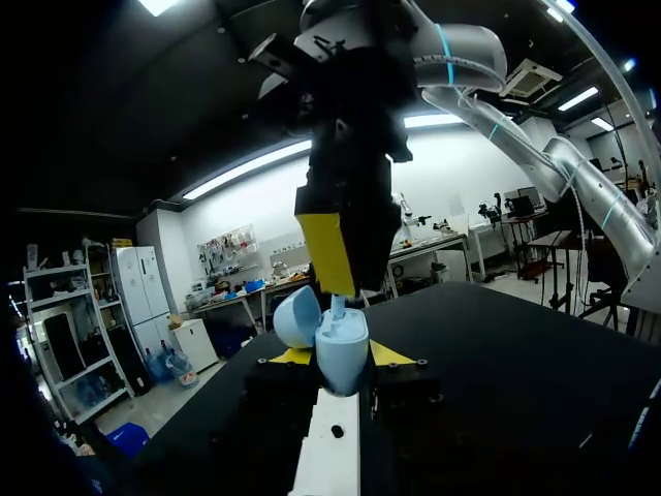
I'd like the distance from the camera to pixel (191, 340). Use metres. ~2.03 metres
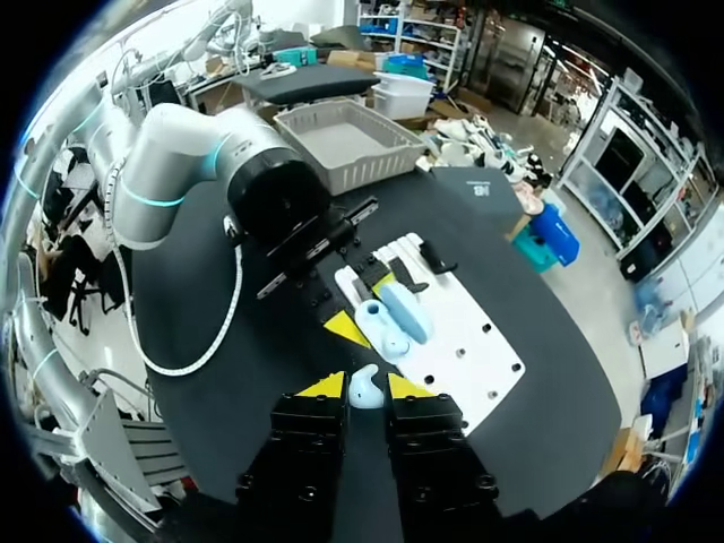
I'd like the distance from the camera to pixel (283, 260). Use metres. ~0.19 metres
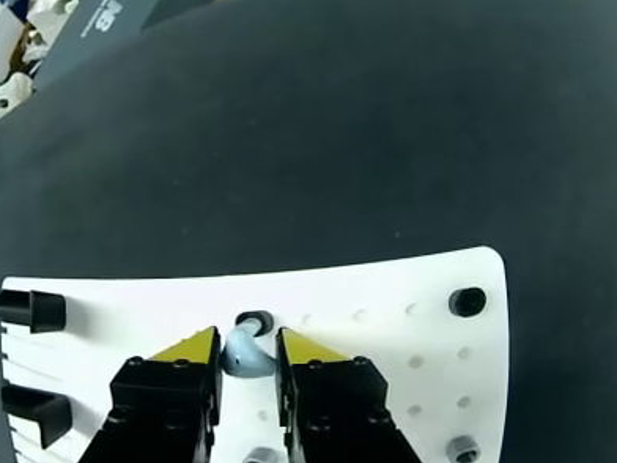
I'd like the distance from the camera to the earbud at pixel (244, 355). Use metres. ~0.09 metres
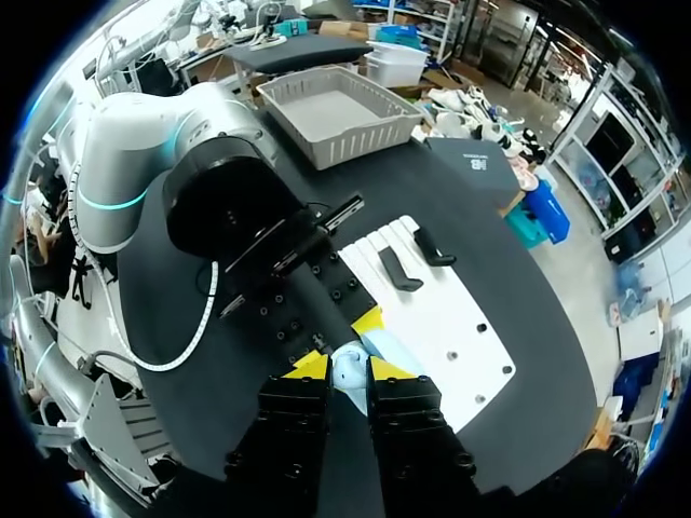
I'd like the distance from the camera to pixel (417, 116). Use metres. ~0.35 metres
